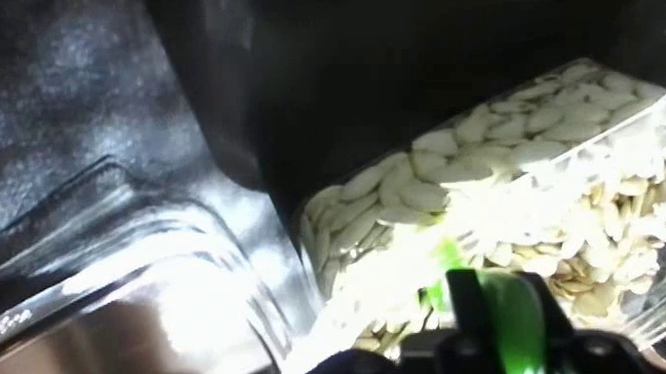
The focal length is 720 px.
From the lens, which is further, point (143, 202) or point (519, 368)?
point (143, 202)

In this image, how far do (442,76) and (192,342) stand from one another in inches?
5.52

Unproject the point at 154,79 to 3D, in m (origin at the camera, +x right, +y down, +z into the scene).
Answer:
(-0.051, -0.030, 0.209)

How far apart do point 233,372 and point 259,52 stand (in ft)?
0.49

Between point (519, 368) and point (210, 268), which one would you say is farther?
point (210, 268)

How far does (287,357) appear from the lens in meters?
0.31

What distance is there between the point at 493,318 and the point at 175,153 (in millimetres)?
123

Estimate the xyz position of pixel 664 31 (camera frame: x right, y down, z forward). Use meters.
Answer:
(0.140, -0.066, 0.301)

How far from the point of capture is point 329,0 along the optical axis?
220mm

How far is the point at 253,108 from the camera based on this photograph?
0.23m

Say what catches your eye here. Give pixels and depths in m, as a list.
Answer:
- green spoon (516, 334): 0.144 m

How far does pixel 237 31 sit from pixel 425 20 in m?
0.07

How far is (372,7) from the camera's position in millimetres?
228

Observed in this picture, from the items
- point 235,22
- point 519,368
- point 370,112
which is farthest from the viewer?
point 370,112

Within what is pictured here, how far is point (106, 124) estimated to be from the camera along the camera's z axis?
21.1 cm

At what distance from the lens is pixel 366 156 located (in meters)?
0.27

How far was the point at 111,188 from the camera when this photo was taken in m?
0.22

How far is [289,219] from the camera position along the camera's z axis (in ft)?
0.87
